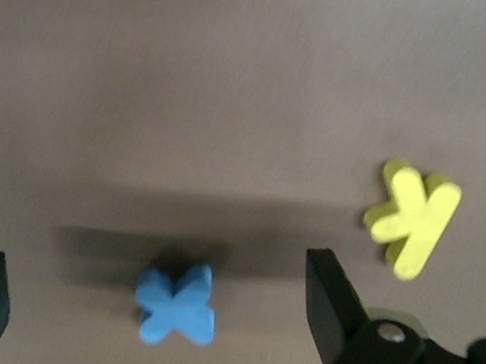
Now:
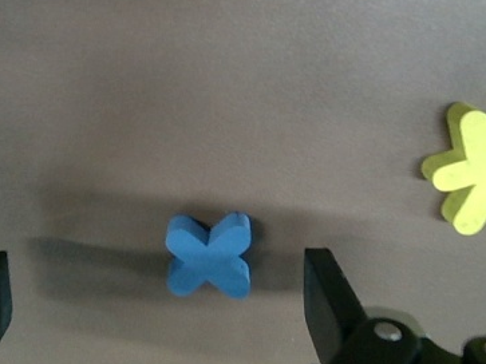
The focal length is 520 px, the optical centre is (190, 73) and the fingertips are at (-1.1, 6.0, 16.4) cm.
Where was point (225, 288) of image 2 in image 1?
[191, 333]
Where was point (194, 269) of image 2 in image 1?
[163, 317]
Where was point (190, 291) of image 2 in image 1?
[160, 336]
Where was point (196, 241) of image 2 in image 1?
[163, 292]
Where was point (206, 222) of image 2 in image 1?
[173, 273]
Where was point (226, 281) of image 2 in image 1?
[192, 327]
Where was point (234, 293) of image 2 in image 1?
[200, 338]
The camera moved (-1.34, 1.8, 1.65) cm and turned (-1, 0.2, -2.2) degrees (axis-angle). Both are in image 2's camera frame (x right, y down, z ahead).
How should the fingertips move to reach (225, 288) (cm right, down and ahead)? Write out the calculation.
Match in image 1: (191, 333)
Lens distortion: small
With the camera's turn undone = (191, 333) rotated by (1, -0.2, 2.2) degrees = (179, 322)
Parallax in x = 179 - 225 = -46 px
Pixels from centre = 179 - 190 = -11 px
Depth = (focal length * move right - pixels from centre * move ahead) / parallax = (520 * (-1.34) - (-11) * 1.65) / (-46) = (-696.8 - (-18.15)) / (-46) = -678.65 / (-46) = 14.8 cm
Right of the camera = (x - centre x) * depth / focal length = (225 - 190) * 14.8 / 520 = 1.0 cm
Down from the camera = (y - centre y) * depth / focal length = (288 - 73) * 14.8 / 520 = 6.1 cm
Offset = (right, down, depth) - fingertips = (1.0, 6.1, 14.8) - (-1.1, 6.0, 16.4) = (2.1, 0.1, -1.6) cm
Between the fingers? maybe
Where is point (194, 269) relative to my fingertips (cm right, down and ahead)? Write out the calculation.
Match in image 1: (163, 317)
Lens distortion: small
With the camera's turn undone = (163, 317) rotated by (1, -0.2, 2.2) degrees = (152, 305)
Parallax in x = 152 - 194 = -42 px
Pixels from centre = 152 - 190 = -38 px
Depth = (focal length * move right - pixels from centre * move ahead) / parallax = (520 * (-1.34) - (-38) * 1.65) / (-42) = (-696.8 - (-62.7)) / (-42) = -634.1 / (-42) = 15.1 cm
Right of the camera = (x - centre x) * depth / focal length = (194 - 190) * 15.1 / 520 = 0.1 cm
Down from the camera = (y - centre y) * depth / focal length = (269 - 73) * 15.1 / 520 = 5.7 cm
Offset = (right, down, depth) - fingertips = (0.1, 5.7, 15.1) - (-1.1, 6.0, 16.4) = (1.2, -0.3, -1.3) cm
Between the fingers? yes
